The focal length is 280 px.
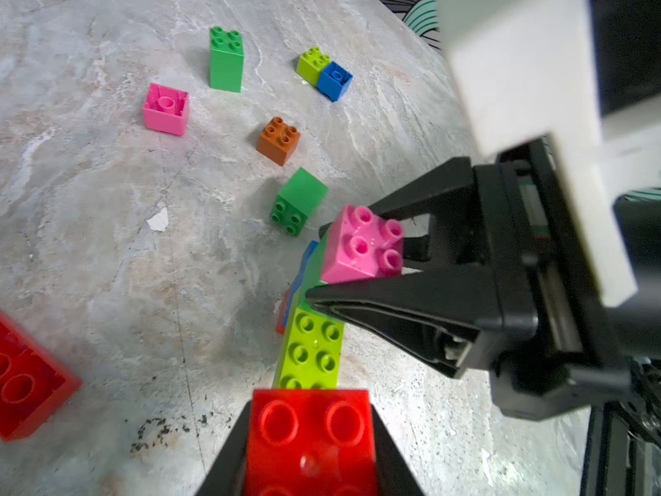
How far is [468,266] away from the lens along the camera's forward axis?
0.343 ft

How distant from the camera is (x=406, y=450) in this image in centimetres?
20.8

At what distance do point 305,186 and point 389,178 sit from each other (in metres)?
0.135

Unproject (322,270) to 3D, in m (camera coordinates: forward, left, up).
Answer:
(0.129, 0.005, -0.010)

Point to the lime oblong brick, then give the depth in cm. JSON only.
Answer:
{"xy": [311, 348], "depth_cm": 14.9}

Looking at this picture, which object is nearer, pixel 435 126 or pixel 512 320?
pixel 512 320

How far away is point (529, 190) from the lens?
0.119 m

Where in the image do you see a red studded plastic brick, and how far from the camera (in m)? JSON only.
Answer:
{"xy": [310, 450], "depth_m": 0.067}

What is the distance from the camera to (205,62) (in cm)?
30.9

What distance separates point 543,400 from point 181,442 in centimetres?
18.1

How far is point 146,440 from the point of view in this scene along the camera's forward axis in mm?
152

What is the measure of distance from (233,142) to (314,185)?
0.101 metres

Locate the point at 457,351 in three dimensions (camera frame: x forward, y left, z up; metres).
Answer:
(0.117, -0.051, -0.040)

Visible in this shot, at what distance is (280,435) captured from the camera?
0.067m

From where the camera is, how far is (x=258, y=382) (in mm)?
188

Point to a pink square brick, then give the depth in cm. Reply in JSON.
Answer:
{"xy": [364, 247], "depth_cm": 12.1}

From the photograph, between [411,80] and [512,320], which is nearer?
[512,320]

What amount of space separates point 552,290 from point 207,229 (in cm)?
21.9

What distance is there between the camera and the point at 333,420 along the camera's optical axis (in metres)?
0.070

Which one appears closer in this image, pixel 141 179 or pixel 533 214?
pixel 533 214
